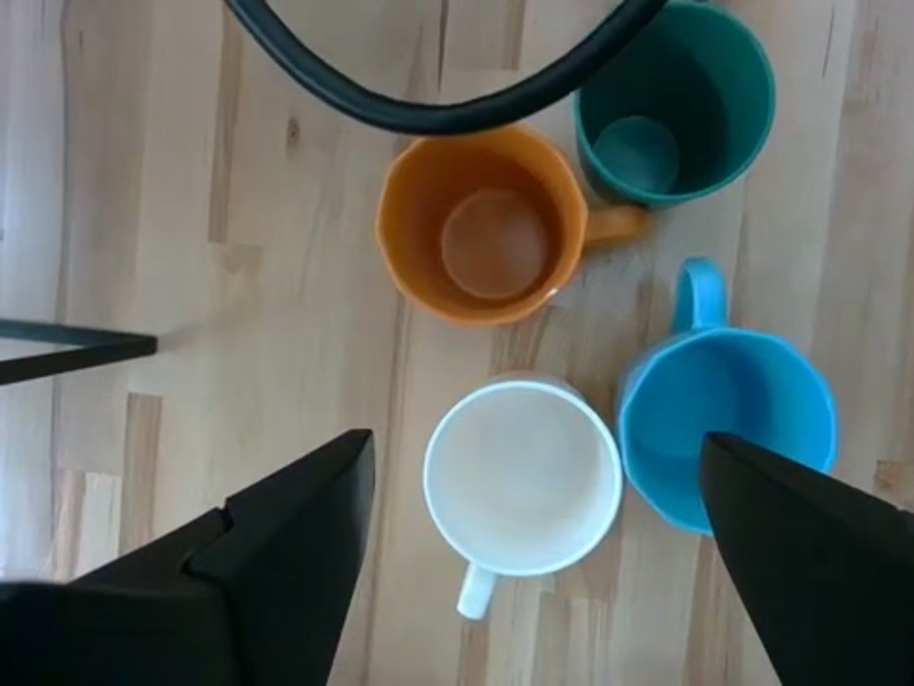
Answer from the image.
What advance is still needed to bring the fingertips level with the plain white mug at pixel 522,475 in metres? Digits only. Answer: 0.188
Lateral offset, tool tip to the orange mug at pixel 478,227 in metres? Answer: left: 0.014
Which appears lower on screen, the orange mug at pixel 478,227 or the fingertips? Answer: the fingertips
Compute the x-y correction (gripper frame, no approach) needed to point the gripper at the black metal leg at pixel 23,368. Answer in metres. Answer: left: 0.217; down: 0.047
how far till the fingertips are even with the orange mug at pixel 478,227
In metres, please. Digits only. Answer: 0.252
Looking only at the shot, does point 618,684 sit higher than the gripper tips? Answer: no
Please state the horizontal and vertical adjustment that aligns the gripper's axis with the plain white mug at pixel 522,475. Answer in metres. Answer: right: 0.010; down: 0.120
